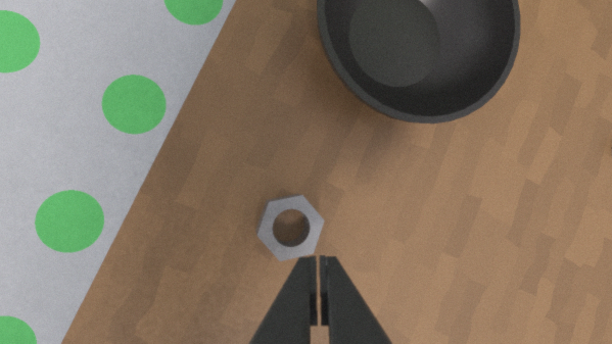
am I lined up on the nut at <298, 243> to within 25 millimetres
Yes or no? Answer: Yes.
To grab the bowl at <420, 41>, do I steer left or right? Answer: Right.
What's the distance to the nut at <298, 243> from the camera position? Spell it out. Answer: One hundred sixty millimetres.
Determine the lateral and vertical displacement of the end effector required to align it with the spot at pixel <196, 192> in the gripper's own frame. Spell it out. Answer: Left fifty-three millimetres; up fourteen millimetres.
Is the spot at pixel <280, 275> left or right of the gripper, and by how much? Spell it out. Answer: Left seventeen millimetres.
How much up-down offset separates the bowl from the TCP's approach line in the tool frame? Spell it out. Answer: Up seventy-eight millimetres.
